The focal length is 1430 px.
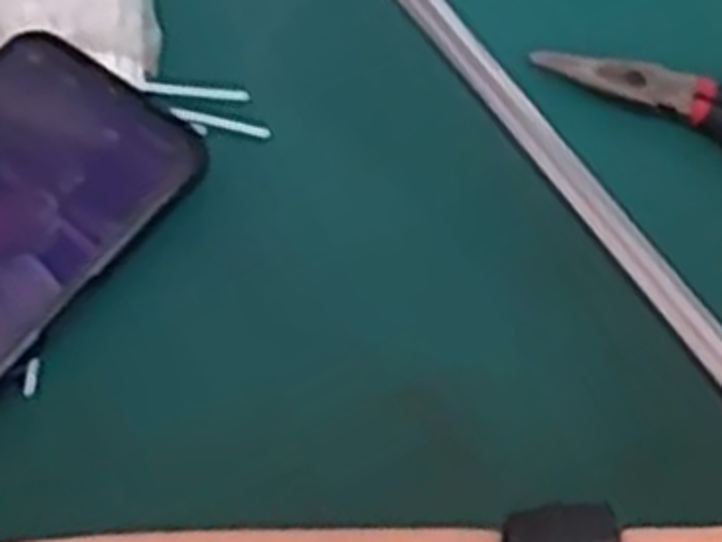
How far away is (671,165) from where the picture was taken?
18.15 inches

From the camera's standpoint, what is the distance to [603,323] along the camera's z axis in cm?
53.7

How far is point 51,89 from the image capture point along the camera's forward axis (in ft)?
1.490

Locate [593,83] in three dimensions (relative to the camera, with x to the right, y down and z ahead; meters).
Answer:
(0.073, -0.059, 0.444)

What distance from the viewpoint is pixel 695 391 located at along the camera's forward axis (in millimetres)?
536

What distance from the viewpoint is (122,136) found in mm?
445

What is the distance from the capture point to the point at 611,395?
0.543 metres

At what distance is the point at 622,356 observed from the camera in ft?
1.769

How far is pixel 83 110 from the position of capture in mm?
447

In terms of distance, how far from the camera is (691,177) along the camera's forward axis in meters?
0.460

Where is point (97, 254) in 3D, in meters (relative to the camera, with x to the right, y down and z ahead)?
(-0.075, -0.005, 0.427)
